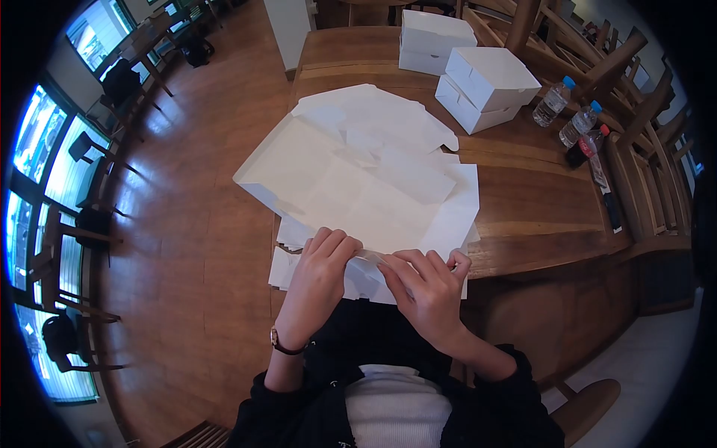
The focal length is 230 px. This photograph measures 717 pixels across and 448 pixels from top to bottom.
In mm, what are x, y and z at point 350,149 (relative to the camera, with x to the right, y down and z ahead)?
(-13, -134, 380)

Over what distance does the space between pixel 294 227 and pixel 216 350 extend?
1.14m

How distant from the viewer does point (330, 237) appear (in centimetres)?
26.2

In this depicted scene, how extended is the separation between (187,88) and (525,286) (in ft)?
10.84

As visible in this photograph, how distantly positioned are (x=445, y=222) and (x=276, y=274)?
10.55 inches

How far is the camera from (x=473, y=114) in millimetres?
361

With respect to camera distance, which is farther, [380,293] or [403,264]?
[380,293]

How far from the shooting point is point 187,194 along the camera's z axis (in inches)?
48.87

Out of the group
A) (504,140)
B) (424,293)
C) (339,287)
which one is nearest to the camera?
(424,293)

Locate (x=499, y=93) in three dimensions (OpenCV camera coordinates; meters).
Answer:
(0.246, -0.235, 0.293)

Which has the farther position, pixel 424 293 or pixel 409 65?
pixel 409 65

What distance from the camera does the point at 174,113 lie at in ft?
5.23

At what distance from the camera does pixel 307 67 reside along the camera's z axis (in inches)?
19.02

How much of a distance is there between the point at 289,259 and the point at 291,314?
11.3 cm

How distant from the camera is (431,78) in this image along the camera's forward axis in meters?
0.46

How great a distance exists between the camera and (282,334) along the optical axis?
24.4cm

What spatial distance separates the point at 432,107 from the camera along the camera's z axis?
1.389ft

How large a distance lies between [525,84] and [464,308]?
648 millimetres

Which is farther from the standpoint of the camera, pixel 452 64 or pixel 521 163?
pixel 521 163

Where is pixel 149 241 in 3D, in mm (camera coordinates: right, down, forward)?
(-1518, 100, 1150)

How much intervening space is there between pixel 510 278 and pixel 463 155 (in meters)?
0.61

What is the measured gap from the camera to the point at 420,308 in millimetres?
236

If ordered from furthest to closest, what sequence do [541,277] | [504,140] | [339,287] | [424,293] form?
[541,277]
[504,140]
[339,287]
[424,293]
